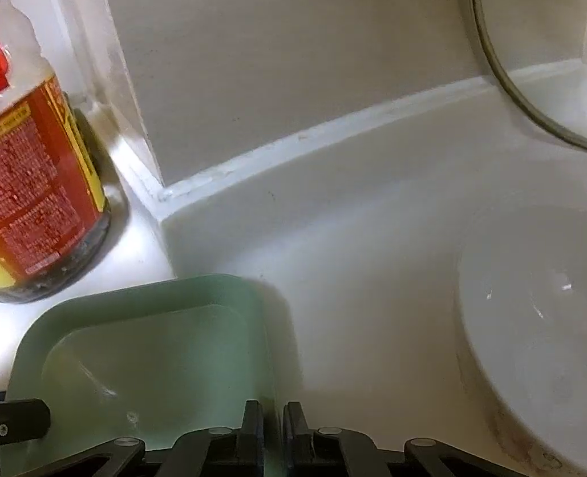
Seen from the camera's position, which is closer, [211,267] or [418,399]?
[418,399]

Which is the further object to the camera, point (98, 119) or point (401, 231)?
point (98, 119)

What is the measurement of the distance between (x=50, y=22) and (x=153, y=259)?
0.243 metres

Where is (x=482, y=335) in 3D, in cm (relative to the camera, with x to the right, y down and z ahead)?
(6.0, 2.9, 12.4)

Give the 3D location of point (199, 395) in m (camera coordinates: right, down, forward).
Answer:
(-0.038, 0.063, 0.163)

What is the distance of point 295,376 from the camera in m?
0.181

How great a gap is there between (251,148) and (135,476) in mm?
173

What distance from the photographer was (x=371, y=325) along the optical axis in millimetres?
201

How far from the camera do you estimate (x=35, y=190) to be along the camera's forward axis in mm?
201

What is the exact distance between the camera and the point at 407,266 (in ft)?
0.747

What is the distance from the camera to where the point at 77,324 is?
0.623ft

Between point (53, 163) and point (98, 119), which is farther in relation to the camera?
point (98, 119)

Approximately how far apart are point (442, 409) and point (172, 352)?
4.78 inches

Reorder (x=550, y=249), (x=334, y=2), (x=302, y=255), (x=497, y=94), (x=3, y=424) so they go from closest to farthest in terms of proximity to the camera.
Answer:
(x=3, y=424) → (x=550, y=249) → (x=334, y=2) → (x=302, y=255) → (x=497, y=94)

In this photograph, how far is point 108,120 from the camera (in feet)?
0.934

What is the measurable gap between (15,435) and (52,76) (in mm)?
190

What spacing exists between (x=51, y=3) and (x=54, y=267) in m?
0.237

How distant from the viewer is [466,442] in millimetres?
151

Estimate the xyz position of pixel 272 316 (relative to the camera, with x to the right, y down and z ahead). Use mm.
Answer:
(-10, 39, 208)

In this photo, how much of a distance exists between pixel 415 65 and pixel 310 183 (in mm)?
107

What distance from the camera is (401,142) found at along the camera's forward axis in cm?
25.8

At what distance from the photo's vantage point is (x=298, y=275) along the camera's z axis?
8.99 inches

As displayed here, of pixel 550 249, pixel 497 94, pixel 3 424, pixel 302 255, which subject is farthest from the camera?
pixel 497 94
